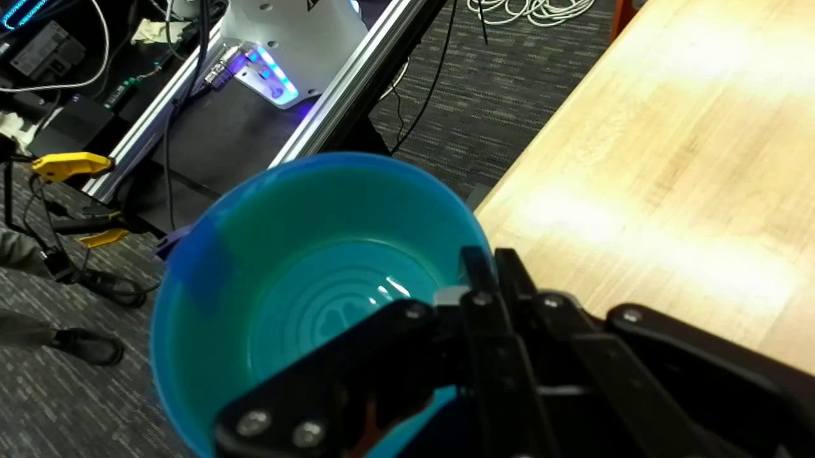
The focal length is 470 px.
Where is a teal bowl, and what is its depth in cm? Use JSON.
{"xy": [335, 237], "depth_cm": 21.2}
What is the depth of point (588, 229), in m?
0.314
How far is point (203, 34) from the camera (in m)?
0.547
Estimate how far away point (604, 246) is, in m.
0.306
